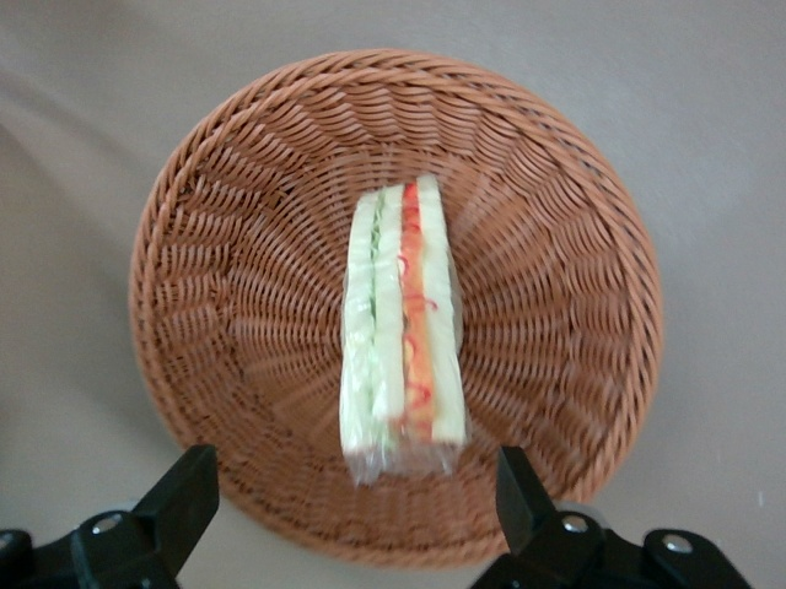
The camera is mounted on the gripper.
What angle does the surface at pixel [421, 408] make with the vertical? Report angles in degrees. 52 deg
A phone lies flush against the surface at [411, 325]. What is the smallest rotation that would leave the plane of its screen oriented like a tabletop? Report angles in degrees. 49 deg
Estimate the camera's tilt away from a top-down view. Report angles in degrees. 18 deg
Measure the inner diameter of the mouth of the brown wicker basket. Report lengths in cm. 27.2 cm
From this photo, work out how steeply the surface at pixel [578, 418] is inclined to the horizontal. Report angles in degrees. 62 deg
